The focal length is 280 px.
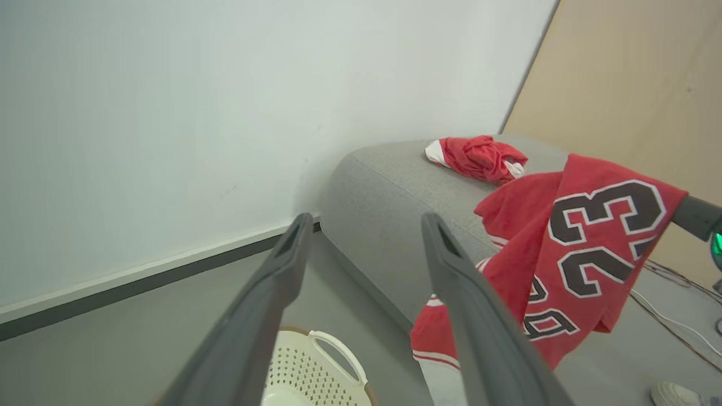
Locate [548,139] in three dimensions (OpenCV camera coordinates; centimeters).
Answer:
(88.3, -26.4, 126.3)

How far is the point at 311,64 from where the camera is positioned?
1.917 feet

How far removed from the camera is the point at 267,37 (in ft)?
1.63

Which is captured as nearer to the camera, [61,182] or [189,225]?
[61,182]

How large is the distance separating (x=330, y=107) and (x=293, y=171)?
0.18 meters

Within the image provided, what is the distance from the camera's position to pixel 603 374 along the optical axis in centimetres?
62.5

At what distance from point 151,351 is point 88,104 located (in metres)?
0.42

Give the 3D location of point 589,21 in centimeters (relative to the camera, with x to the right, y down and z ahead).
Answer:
(93.9, -71.5, 106.5)

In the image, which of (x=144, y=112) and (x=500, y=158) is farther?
(x=500, y=158)

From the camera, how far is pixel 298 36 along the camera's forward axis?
534 millimetres

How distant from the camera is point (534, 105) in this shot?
4.170 ft

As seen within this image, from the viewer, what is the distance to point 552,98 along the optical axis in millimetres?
1218

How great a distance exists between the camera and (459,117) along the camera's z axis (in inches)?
45.25

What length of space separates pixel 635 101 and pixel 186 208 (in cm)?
157.3

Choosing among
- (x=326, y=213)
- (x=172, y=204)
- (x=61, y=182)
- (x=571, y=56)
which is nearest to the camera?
(x=61, y=182)

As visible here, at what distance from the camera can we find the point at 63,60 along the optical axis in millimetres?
331

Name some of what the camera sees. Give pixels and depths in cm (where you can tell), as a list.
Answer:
- basket [316, 366]: 42.7 cm
- white shoe [677, 395]

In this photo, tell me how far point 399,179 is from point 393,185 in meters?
0.02
